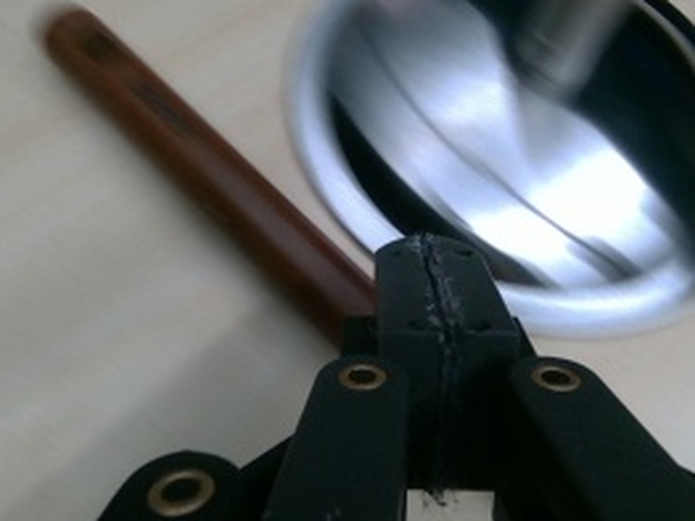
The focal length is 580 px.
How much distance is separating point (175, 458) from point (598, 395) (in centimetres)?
4.9

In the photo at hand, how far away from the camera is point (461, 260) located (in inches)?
3.77

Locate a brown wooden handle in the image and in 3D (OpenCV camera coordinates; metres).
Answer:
(196, 157), at (-0.039, -0.027, 0.151)

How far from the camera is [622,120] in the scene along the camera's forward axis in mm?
175

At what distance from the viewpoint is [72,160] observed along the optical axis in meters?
0.159

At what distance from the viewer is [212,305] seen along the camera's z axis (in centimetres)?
14.6

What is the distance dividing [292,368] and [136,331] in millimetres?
39

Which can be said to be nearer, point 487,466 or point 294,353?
point 487,466

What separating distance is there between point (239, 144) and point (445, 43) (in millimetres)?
73

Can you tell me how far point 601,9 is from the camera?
0.140 m

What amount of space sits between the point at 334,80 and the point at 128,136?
0.061 metres

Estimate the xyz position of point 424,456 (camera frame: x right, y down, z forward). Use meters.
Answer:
(0.011, 0.027, 0.080)

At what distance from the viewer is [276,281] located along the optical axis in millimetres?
148

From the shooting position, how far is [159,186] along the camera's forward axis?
15.8 centimetres

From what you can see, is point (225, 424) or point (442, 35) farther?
point (442, 35)

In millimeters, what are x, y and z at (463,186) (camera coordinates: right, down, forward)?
(33, -21, 161)

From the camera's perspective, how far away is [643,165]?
170mm
